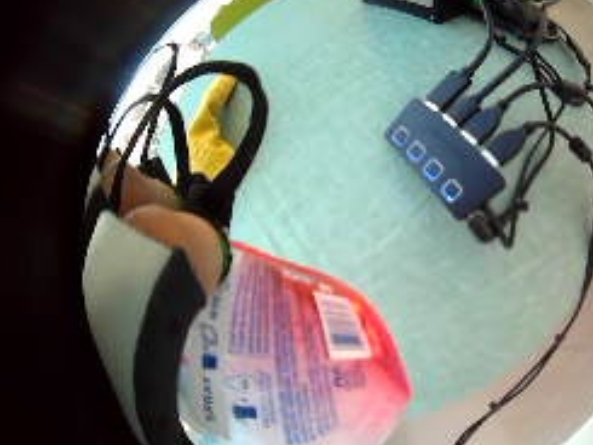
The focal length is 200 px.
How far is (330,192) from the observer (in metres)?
0.169

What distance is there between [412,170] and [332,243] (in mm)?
89

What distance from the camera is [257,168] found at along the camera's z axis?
0.215m

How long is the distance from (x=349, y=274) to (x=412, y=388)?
0.147 meters

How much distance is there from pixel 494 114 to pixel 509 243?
3.29 inches

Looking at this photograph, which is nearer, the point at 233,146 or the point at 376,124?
the point at 376,124

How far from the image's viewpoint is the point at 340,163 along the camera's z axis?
0.540ft

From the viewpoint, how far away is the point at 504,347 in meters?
0.082

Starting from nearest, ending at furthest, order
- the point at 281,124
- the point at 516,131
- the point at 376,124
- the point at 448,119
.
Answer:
the point at 516,131 → the point at 448,119 → the point at 376,124 → the point at 281,124

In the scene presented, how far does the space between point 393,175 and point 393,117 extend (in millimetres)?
54

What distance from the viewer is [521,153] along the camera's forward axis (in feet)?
0.257

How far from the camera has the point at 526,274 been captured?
0.077m

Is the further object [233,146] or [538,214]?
[233,146]

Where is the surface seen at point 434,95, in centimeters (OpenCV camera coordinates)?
(8.0, -9.3, 9.5)

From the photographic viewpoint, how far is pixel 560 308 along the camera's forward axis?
47mm

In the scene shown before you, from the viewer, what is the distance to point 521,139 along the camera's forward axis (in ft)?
0.163

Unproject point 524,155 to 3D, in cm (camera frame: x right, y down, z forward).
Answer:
(17.1, -6.6, 7.7)

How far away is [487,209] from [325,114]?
0.530 feet

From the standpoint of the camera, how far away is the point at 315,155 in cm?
17.8

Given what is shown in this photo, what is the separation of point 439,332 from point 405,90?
0.736 ft

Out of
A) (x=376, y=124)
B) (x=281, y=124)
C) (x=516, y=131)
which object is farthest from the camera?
(x=281, y=124)

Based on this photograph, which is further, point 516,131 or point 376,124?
point 376,124

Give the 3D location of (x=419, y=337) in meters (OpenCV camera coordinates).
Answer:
(0.098, 0.103, 0.129)
